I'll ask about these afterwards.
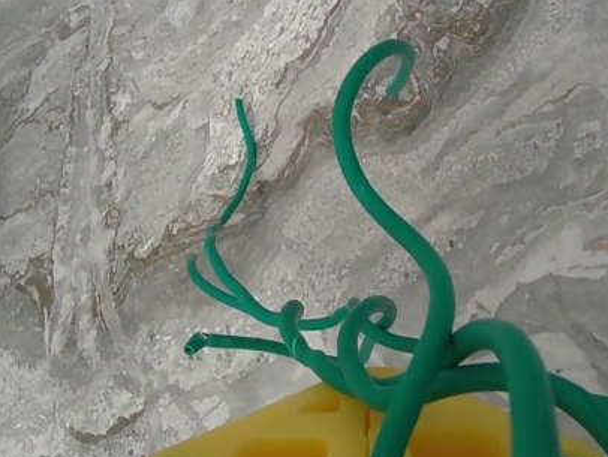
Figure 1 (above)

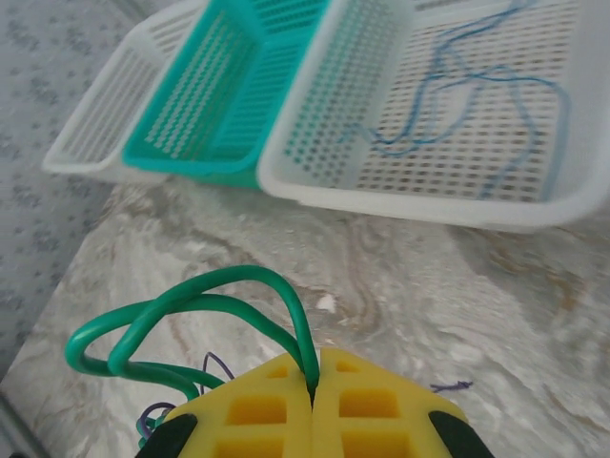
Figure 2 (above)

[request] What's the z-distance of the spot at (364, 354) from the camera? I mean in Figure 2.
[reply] 0.328 meters
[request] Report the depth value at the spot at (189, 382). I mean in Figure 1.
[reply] 0.217 meters
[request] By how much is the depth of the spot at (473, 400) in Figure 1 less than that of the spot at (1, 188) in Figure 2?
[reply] 0.537 meters
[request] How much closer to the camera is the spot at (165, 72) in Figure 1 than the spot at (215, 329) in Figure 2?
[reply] 0.153 meters
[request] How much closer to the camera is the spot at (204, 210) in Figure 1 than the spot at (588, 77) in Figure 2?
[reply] 0.079 meters
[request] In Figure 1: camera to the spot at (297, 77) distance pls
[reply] 0.226 meters
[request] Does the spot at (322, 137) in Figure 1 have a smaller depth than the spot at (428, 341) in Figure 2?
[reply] yes
